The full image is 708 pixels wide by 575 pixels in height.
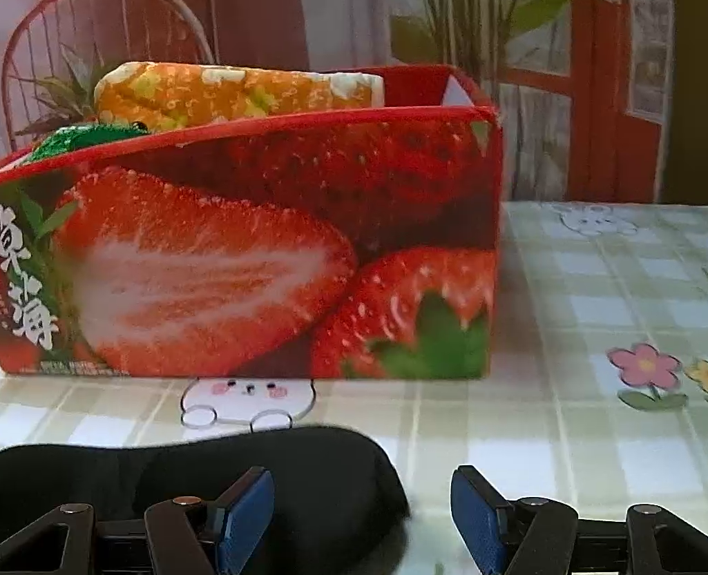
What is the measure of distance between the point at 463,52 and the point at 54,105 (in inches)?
22.76

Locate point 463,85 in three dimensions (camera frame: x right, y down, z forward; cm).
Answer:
(6.8, -13.1, 30.9)

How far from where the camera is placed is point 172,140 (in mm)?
208

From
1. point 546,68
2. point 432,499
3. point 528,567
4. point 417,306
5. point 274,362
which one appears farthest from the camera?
point 546,68

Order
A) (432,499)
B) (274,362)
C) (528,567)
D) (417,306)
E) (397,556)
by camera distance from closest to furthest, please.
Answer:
(528,567) → (397,556) → (432,499) → (417,306) → (274,362)

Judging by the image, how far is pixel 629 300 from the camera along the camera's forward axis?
0.306 metres

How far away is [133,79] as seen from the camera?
0.898 feet

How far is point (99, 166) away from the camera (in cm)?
21.5

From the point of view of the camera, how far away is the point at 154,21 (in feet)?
1.839

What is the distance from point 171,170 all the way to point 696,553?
0.737 feet

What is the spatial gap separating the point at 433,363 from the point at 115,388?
0.179 meters

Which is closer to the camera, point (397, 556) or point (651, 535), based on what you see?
point (651, 535)

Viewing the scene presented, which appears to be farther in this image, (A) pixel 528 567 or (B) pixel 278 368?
(B) pixel 278 368

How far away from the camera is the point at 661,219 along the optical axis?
432 mm

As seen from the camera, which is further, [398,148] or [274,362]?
[274,362]

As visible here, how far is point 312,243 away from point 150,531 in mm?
162

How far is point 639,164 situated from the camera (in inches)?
19.91

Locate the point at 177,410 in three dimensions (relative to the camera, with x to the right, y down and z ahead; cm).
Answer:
(-9.2, 6.2, 25.3)

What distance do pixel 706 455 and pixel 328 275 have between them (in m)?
0.195

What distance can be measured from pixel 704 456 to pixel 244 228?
23.4 cm

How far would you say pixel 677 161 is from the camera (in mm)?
490

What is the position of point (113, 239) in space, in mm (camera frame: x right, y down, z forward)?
(-118, -26, 235)

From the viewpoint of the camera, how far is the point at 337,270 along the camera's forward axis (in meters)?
0.232
